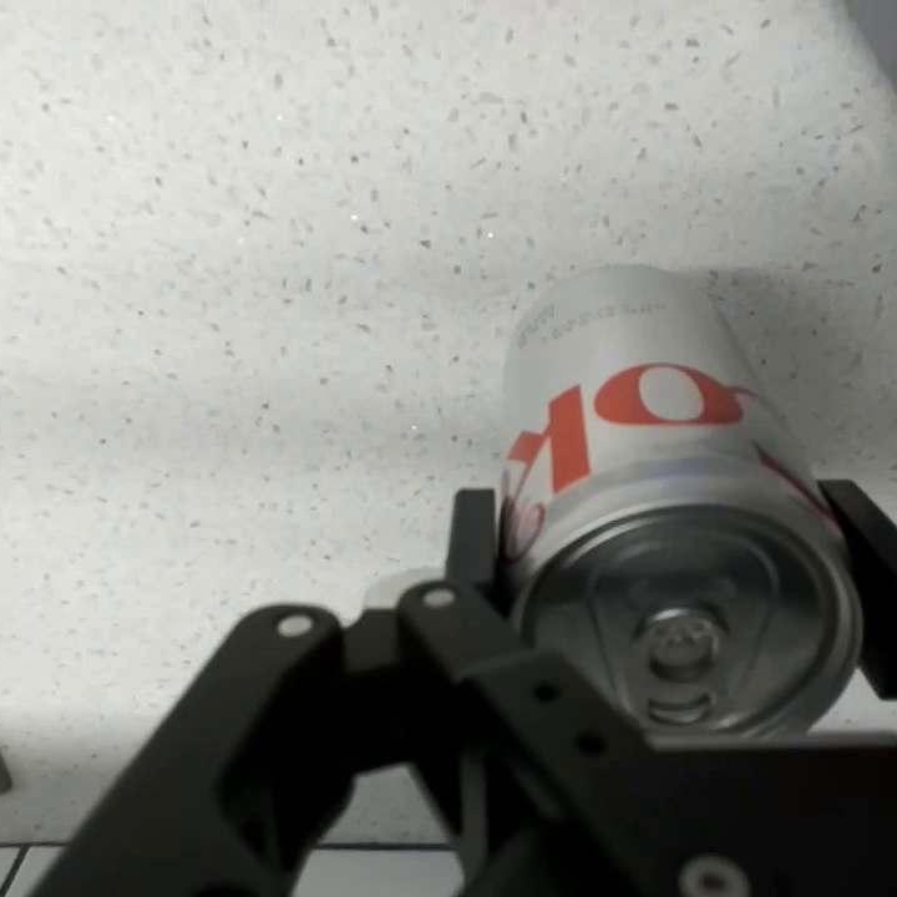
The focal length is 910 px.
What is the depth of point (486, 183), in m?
0.248
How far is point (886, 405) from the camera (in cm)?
27.8
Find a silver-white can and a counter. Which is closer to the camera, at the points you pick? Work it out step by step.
Silver-white can: at (674, 498), depth ≈ 13.3 cm
Counter: at (181, 313), depth ≈ 27.2 cm
Depths: 13.3 < 27.2
Closer: silver-white can
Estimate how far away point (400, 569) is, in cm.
32.0
